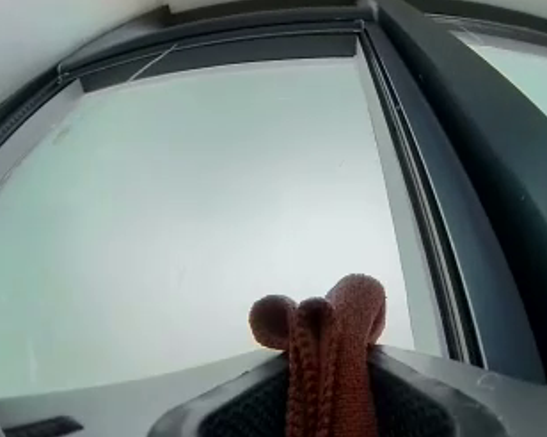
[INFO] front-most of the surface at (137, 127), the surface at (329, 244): The surface at (329, 244).
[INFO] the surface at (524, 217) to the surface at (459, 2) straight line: 143 centimetres.
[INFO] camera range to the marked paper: Marked paper not visible.
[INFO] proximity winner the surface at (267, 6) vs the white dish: No white dish in view.
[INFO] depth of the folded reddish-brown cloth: 9 centimetres.
